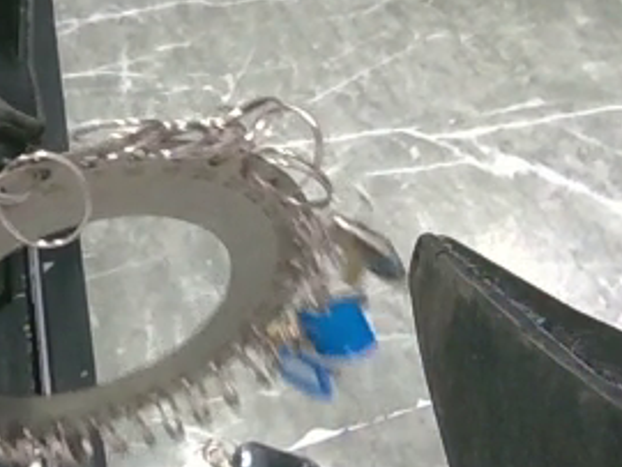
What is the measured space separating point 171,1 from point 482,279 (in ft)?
1.946

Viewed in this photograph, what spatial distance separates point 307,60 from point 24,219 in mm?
422

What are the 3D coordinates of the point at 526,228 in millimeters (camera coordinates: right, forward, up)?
(112, 500, 4)

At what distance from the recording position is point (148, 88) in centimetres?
63.2

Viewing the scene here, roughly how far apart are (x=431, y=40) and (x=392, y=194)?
4.56 inches

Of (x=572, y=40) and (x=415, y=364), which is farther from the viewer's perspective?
(x=572, y=40)

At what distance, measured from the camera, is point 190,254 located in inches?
21.67

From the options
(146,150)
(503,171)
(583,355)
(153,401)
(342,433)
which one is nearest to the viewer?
(583,355)

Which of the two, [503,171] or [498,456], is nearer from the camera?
[498,456]

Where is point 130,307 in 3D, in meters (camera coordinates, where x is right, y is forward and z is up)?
(-0.109, 0.542, -0.044)

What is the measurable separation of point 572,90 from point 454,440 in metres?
0.434

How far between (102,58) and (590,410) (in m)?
0.618

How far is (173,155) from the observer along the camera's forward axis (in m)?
0.204

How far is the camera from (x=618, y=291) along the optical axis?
0.471 meters

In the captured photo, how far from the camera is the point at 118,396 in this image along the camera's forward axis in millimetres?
228

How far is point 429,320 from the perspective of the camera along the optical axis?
14.6 centimetres

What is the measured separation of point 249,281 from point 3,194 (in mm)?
63

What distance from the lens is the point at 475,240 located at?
0.504 meters

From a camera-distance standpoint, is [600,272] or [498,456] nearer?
[498,456]

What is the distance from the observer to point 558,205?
1.645 ft

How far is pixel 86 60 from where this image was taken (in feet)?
2.184

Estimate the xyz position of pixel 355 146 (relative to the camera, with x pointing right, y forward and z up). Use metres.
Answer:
(0.026, 0.557, 0.054)

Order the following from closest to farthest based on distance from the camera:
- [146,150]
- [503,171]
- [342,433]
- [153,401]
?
[146,150] → [153,401] → [342,433] → [503,171]
